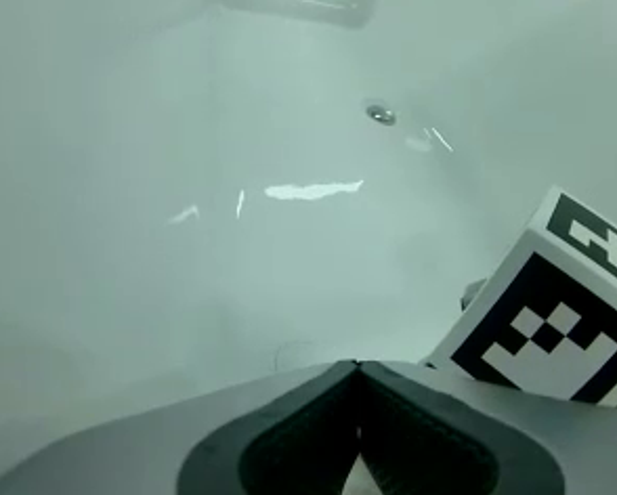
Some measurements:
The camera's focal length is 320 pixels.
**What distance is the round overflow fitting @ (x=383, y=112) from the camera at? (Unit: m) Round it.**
0.62 metres

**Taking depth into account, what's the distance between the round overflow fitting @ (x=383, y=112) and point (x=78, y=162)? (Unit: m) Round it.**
0.55 metres

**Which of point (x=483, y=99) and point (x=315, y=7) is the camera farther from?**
point (x=315, y=7)

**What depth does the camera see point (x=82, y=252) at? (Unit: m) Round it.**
0.31 metres

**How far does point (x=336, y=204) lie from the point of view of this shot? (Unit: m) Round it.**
0.45 metres

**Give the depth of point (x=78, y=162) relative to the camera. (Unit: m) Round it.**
0.36 metres

